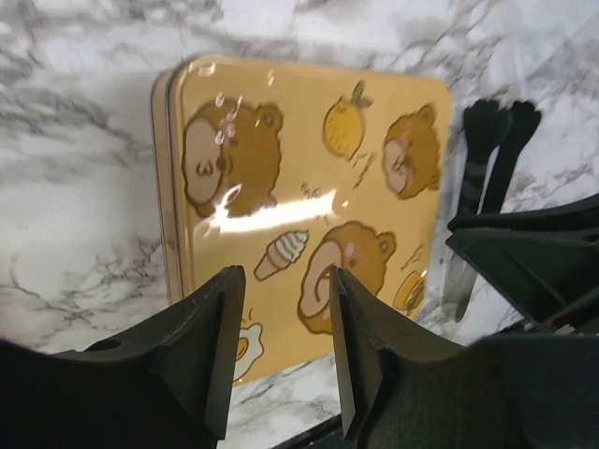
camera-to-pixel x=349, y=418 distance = 9.0 centimetres
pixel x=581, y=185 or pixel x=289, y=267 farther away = pixel x=581, y=185
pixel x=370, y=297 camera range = 10.6 centimetres
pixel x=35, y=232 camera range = 19.6 centimetres
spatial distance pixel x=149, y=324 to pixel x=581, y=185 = 60.2 centimetres
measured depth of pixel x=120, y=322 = 23.2 centimetres
